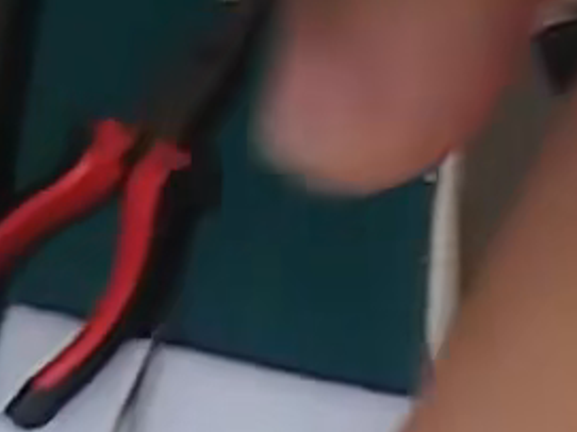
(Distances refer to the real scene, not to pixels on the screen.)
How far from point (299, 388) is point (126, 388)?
0.046 meters

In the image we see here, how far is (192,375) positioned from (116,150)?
0.069 m

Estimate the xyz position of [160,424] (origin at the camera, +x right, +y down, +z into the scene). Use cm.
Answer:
(-3.4, 5.5, 32.8)

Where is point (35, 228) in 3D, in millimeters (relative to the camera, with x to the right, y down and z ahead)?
(-71, 3, 345)

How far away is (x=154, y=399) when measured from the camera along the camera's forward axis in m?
0.331

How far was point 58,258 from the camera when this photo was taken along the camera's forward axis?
0.350m

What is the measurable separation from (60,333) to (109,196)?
43 mm

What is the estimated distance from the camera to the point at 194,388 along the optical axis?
1.094 ft

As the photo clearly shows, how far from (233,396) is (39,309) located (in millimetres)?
60

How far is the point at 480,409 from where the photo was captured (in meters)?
0.099

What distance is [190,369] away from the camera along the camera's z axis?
0.335m

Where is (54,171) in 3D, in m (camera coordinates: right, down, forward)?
(-0.067, -0.013, 0.357)

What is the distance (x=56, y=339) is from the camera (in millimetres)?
337

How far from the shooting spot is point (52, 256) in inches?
13.76

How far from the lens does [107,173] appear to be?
35.4 centimetres

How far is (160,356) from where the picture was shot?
33.6 cm

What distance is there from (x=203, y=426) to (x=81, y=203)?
0.073m
